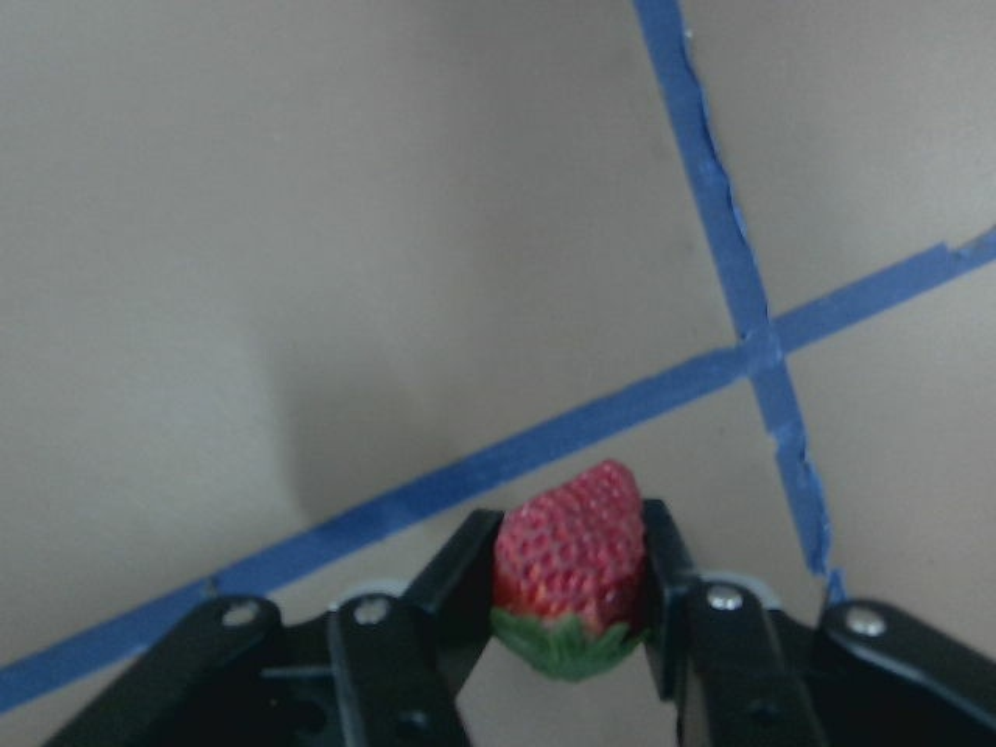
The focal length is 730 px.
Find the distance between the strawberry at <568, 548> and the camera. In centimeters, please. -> About 13.1 centimeters.
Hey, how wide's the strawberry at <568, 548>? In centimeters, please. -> About 2.7 centimeters.
